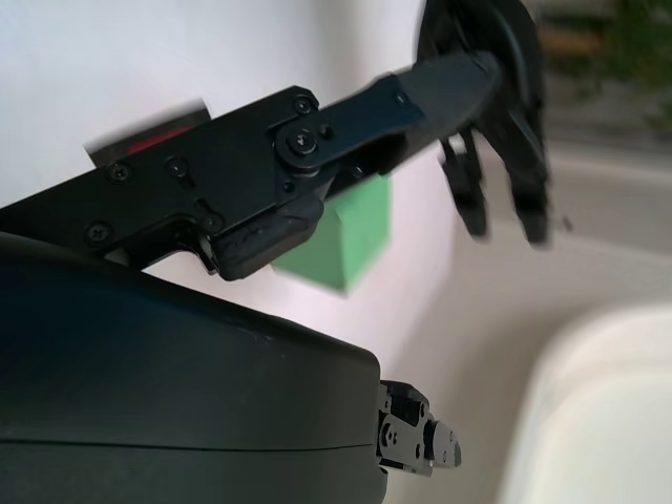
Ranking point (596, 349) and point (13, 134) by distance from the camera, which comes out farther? point (596, 349)
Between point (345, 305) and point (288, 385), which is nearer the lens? point (288, 385)
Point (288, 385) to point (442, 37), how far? 261 mm
